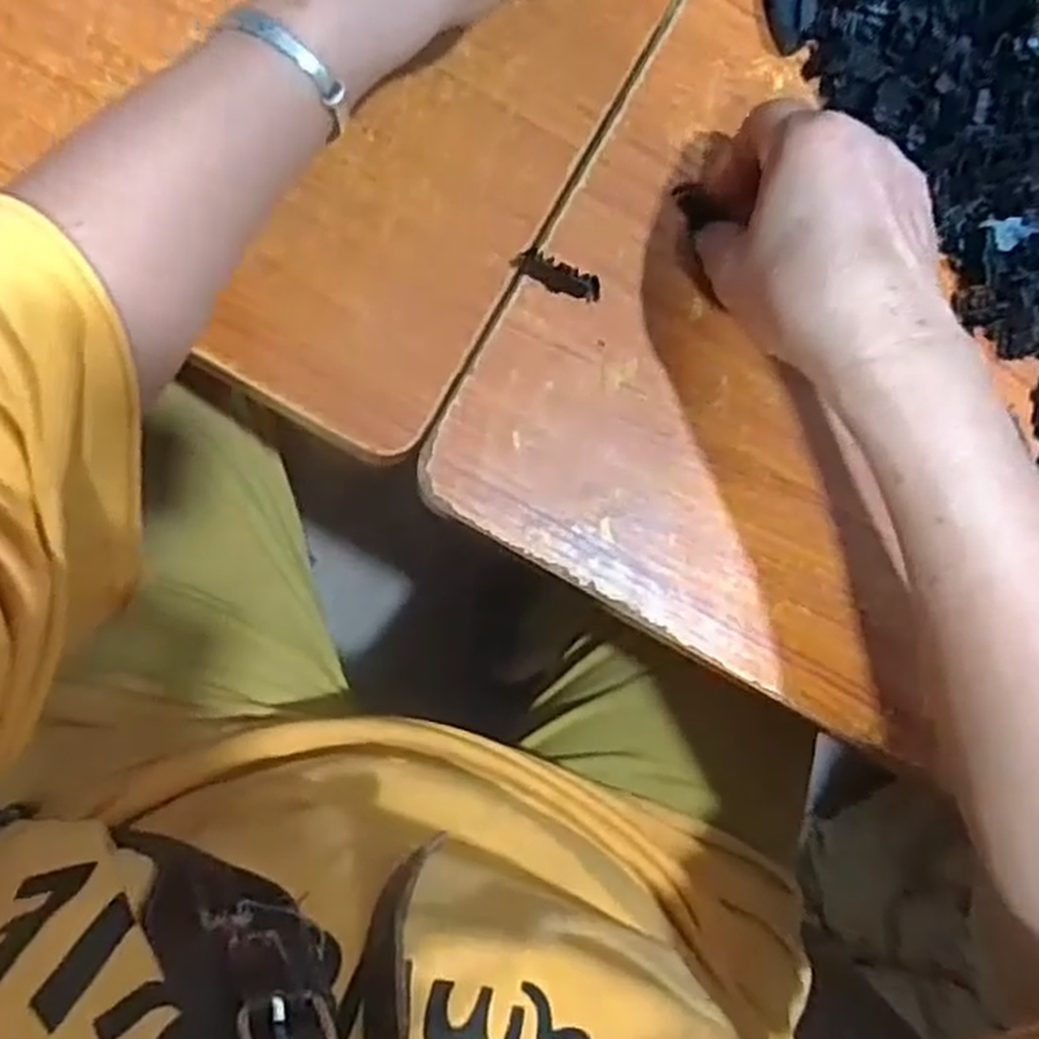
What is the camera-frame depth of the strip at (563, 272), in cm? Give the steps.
Edge pixels: (517, 258), (600, 296)
Real size parallel to the image plane: about 3.9 cm
Size in pixels = sqrt((600 - 517)^2 + (296 - 258)^2) = 91 px
Focal length: about 900 px
Distance from the camera = focal length * real size / size in pixels = 900 * 3.9 / 91 = 38.6 cm
